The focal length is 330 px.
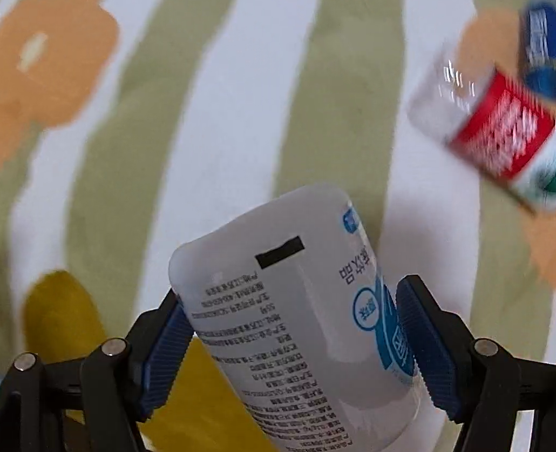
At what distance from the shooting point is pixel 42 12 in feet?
0.813

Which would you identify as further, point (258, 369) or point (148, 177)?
point (148, 177)

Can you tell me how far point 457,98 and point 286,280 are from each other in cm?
16.0

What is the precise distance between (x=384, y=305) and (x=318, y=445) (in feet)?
0.151

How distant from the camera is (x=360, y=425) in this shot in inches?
3.04

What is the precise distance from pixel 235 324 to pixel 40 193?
0.234 meters

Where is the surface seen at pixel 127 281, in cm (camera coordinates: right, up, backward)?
(-10.1, -3.9, -20.4)

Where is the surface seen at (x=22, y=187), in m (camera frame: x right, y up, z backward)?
(-0.219, 0.026, -0.219)

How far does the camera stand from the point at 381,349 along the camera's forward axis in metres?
0.083

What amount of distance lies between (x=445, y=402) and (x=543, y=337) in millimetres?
177

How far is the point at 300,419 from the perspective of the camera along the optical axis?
8.0cm

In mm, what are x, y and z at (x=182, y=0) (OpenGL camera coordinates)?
(-87, 191, -228)

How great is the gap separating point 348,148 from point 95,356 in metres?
0.182

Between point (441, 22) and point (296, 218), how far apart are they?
0.239 meters

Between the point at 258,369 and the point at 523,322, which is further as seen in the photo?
the point at 523,322

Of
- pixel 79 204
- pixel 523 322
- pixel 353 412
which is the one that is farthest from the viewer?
pixel 79 204

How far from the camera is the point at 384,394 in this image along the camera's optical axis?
78 millimetres

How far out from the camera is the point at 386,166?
0.202 meters

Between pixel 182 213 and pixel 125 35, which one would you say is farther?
pixel 125 35

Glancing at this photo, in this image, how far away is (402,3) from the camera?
20.9cm

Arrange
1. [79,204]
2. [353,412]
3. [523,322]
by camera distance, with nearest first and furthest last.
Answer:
[353,412]
[523,322]
[79,204]

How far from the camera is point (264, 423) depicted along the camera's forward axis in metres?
0.089

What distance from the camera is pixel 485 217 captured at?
19.0 centimetres
